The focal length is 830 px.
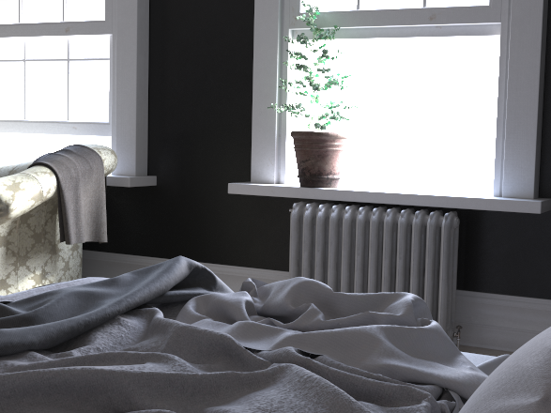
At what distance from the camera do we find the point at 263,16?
5.34 m

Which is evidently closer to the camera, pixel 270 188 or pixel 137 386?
pixel 137 386

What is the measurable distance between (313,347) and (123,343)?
0.57 metres

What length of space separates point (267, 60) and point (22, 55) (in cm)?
220

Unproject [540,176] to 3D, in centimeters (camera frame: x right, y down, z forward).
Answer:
(152, -17, 469)

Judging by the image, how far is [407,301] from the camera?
2.17m

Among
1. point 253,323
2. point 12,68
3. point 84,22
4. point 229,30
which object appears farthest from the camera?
point 12,68

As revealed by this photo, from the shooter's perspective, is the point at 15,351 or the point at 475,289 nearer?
the point at 15,351

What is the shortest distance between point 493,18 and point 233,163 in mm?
1996

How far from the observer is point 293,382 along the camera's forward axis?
1.67 meters

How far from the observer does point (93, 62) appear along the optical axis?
243 inches

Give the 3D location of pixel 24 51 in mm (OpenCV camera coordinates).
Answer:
(-1889, -1176, 6476)

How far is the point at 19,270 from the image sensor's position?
4.75 metres

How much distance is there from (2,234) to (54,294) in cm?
237

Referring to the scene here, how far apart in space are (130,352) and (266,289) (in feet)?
2.24

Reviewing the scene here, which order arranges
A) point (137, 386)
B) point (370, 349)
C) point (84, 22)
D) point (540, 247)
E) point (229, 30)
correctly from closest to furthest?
point (137, 386)
point (370, 349)
point (540, 247)
point (229, 30)
point (84, 22)

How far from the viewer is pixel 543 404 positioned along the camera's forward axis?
3.28ft

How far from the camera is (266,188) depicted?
17.2 feet

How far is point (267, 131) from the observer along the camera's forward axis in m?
5.38

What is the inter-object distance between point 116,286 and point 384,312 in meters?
0.82

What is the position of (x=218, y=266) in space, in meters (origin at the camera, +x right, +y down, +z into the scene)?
(-0.39, 0.41, 5.79)

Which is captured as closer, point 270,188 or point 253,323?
point 253,323

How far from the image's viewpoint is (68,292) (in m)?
2.39
